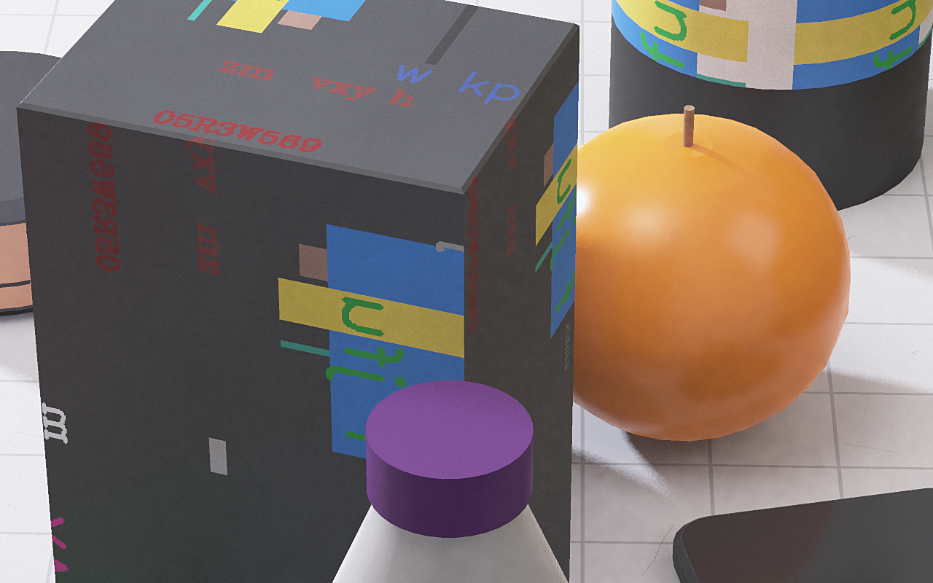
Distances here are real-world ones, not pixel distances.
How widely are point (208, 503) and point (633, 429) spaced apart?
169 millimetres

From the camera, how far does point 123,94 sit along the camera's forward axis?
0.688 metres

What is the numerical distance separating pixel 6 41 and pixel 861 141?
0.257 meters

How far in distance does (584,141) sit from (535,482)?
26.7 cm

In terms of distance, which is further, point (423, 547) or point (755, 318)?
point (755, 318)

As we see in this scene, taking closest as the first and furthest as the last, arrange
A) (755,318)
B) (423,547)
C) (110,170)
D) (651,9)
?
(423,547) → (110,170) → (755,318) → (651,9)

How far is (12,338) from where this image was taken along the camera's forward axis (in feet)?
3.015

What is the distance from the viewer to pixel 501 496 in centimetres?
63.4

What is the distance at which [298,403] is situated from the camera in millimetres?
700

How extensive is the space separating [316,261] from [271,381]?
0.032 m

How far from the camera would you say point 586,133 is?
39.47 inches

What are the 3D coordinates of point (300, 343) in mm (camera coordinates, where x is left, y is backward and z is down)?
(32, -692, 10)

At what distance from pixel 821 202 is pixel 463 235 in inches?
8.32

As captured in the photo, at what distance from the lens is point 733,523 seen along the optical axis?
84.1 cm

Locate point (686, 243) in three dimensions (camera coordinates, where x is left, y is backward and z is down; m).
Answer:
(-0.051, -0.835, -0.011)

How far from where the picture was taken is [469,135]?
67.5cm

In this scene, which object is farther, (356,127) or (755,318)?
(755,318)

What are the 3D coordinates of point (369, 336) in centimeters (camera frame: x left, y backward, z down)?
(1.9, -68.5, 0.9)

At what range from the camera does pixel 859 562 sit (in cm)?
82.8

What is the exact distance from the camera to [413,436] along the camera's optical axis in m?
0.638

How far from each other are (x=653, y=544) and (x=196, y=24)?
0.203 metres

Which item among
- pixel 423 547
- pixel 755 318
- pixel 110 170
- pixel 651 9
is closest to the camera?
pixel 423 547
